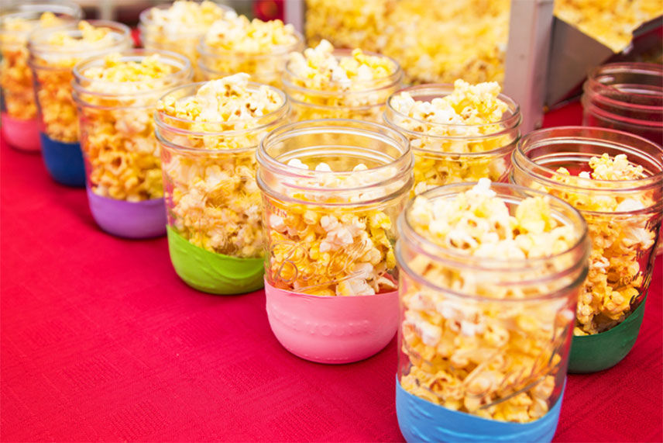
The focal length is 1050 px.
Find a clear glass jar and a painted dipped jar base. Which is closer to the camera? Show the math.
Clear glass jar: pixel (484, 325), depth ≈ 50.0 cm
Painted dipped jar base: pixel (331, 323), depth ≈ 60.2 cm
Depths: 50.0 < 60.2
Closer to the camera: clear glass jar
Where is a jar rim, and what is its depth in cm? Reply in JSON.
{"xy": [483, 261], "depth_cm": 49.2}
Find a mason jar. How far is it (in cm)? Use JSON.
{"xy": [331, 236], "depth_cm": 57.8}
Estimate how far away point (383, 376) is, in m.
0.61
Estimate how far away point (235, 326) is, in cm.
66.2
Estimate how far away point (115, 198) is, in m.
0.76
